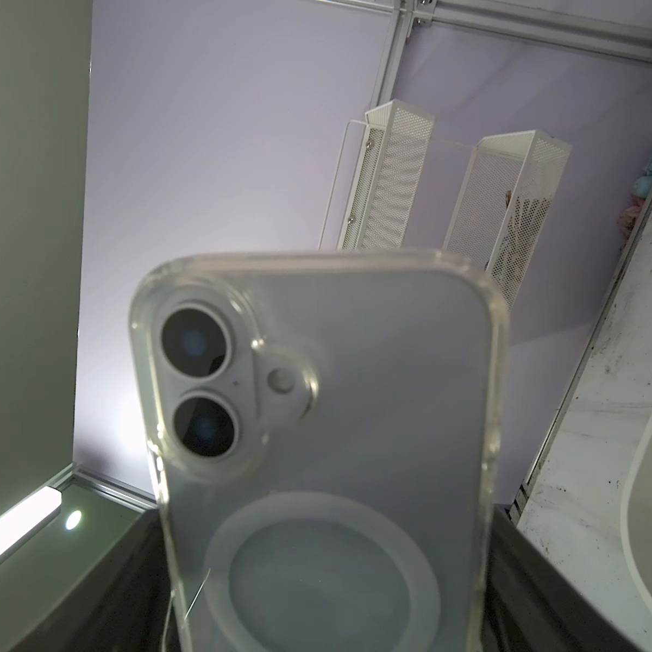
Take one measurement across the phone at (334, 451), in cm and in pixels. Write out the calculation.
True size ≈ 7.9 cm
Edge pixels: (152, 451), (497, 451)
Size in the image = 497 - 152 = 345 px
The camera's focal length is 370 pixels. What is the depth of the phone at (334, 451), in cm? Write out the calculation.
Depth = focal length × true size / size in the image = 370 × 7.9 / 345 = 8.5 cm
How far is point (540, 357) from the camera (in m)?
0.633
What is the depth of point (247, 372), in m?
0.079
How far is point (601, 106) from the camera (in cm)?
54.4
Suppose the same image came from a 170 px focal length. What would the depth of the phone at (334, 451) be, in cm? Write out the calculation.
Depth = focal length × true size / size in the image = 170 × 7.9 / 345 = 3.9 cm
